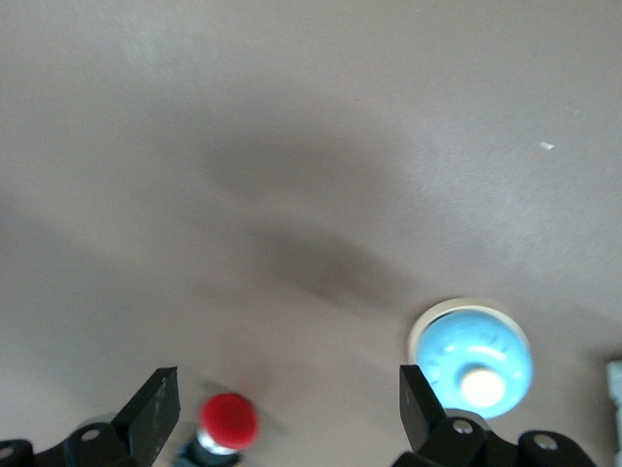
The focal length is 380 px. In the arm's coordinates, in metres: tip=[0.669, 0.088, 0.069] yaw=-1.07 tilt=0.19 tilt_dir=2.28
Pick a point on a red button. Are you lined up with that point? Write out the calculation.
Red button: pixel (228, 421)
Spot straight below the gripper: (315, 313)
Offset right in the image ≈ -0.052 m
Offset up in the image ≈ -0.066 m
Image right, in the arm's axes = (cos(yaw), sin(yaw)) = (cos(-1.07), sin(-1.07)) = (0.480, -0.877)
Image up, in the arm's axes = (-sin(yaw), cos(yaw)) = (0.877, 0.480)
Move = offset right × image right + offset up × image up = -0.052 × (0.480, -0.877) + (-0.066) × (0.877, 0.480) = (-0.083, 0.014) m
Target = tip + move = (0.669, 0.088) + (-0.083, 0.014) = (0.586, 0.102) m
Length of the move = √((-0.083)² + 0.014²) = 0.084 m
Lined up (within 0.02 m)? 0.084 ≥ 0.02, so no
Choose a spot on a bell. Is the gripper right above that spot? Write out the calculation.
Bell: pixel (472, 358)
Spot straight below the gripper: (315, 313)
Offset right in the image ≈ 0.086 m
Offset up in the image ≈ -0.006 m
Image right, in the arm's axes = (cos(yaw), sin(yaw)) = (cos(-1.07), sin(-1.07)) = (0.480, -0.877)
Image up, in the arm's axes = (-sin(yaw), cos(yaw)) = (0.877, 0.480)
Move = offset right × image right + offset up × image up = 0.086 × (0.480, -0.877) + (-0.006) × (0.877, 0.480) = (0.036, -0.078) m
Target = tip + move = (0.669, 0.088) + (0.036, -0.078) = (0.705, 0.010) m
Length of the move = √(0.036² + (-0.078)²) = 0.086 m
Lined up (within 0.02 m)? 0.086 ≥ 0.02, so no
